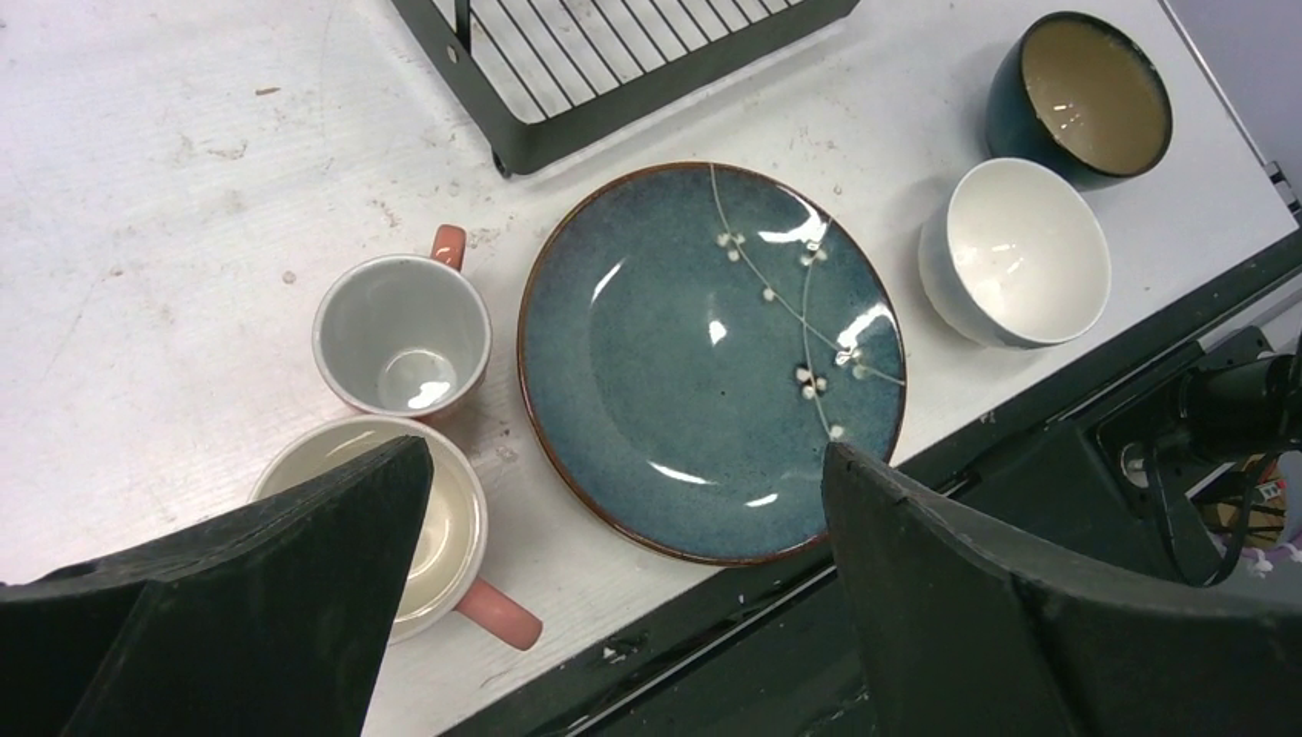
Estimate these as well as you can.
> Verify: width of the white bowl at x=1015, y=264 > 0.2 m?
No.
> Please compute the straight-line distance between the dark bowl at x=1078, y=108 and the white bowl at x=1015, y=264. (Unit: m) Number only.
0.146
> How far is it from the teal plate at x=711, y=352 over to the mug at x=399, y=329? (Unit: m) Number only.
0.160
> Which object, the mug at x=399, y=329 or the white bowl at x=1015, y=264, has more distance to the camera?
white bowl
> From this vantage point, how far off is the dark bowl at x=1078, y=108? (Unit: m) Number only.
0.476
